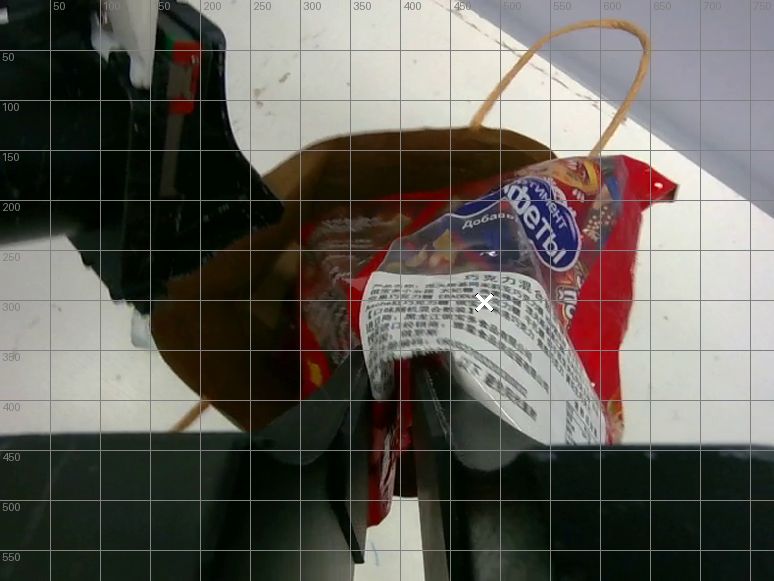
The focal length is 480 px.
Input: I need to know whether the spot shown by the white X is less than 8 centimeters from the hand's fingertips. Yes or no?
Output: Yes.
